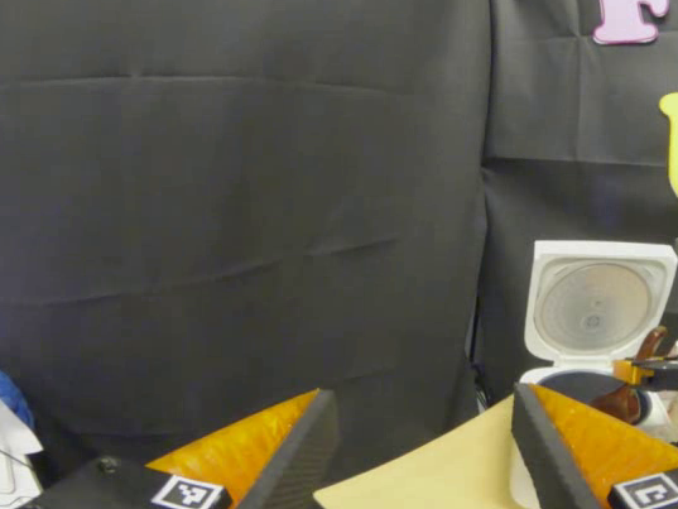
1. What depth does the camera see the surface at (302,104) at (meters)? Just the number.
0.796
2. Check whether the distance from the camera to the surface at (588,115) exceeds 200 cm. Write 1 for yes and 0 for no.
0
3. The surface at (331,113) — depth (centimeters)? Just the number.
84.0
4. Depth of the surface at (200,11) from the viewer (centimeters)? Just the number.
62.9
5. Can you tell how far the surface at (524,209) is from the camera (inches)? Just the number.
41.6
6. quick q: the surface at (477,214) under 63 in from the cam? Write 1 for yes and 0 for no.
1
